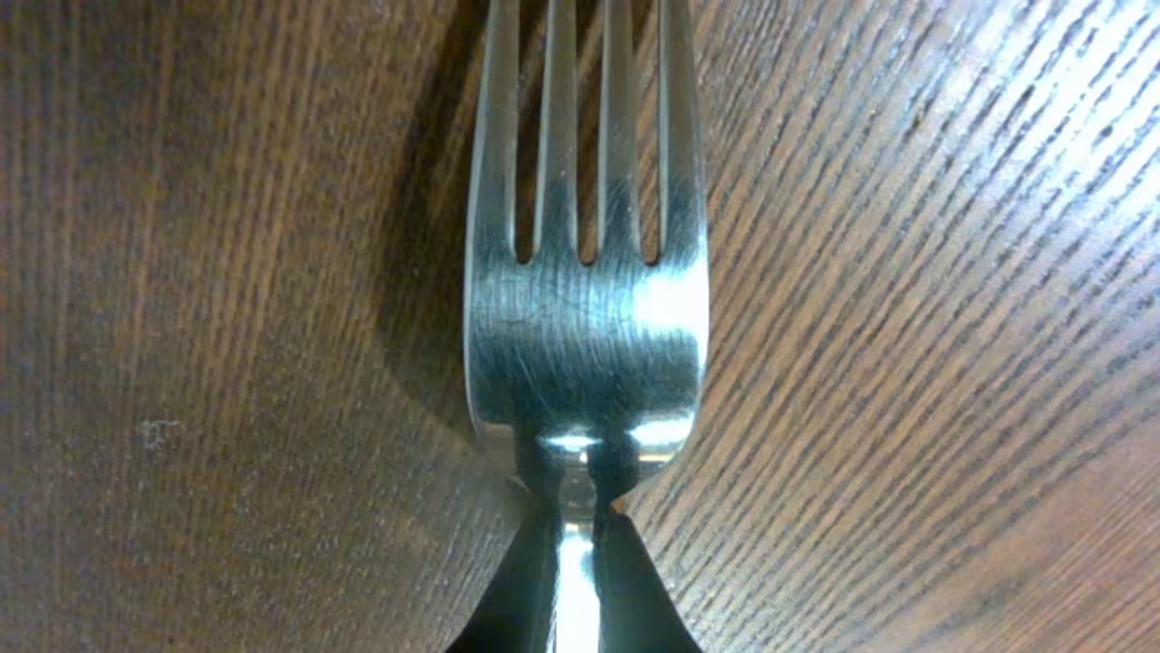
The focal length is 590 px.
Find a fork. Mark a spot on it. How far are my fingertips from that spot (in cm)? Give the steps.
Where the fingertips would meet: at (573, 540), depth: about 9.5 cm
Fork: at (586, 334), depth: about 7.0 cm
Ahead = object depth - fingertip depth = 7.0 - 9.5 = -2.5 cm
Right of the fingertips: about 0.2 cm
Down from the fingertips: about -3.4 cm
Distance = sqrt(ahead^2 + right^2 + down^2) = sqrt((-2.5)^2 + 0.2^2 + (-3.4)^2) = 4.2 cm
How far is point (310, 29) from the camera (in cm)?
6.5
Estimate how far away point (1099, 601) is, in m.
0.108
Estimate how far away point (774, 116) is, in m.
0.070
